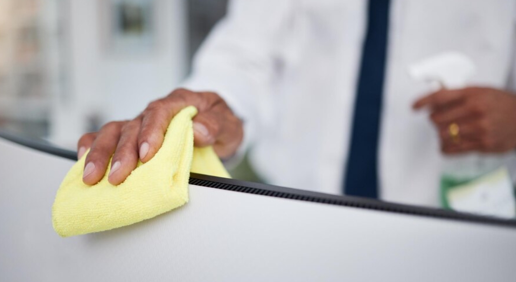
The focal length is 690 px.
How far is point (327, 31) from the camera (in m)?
1.299
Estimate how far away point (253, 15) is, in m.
1.309
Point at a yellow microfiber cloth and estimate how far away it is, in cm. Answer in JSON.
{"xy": [137, 186], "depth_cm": 64.1}
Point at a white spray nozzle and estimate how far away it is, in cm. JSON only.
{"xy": [444, 69], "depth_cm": 99.2}
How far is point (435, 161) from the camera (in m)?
1.234
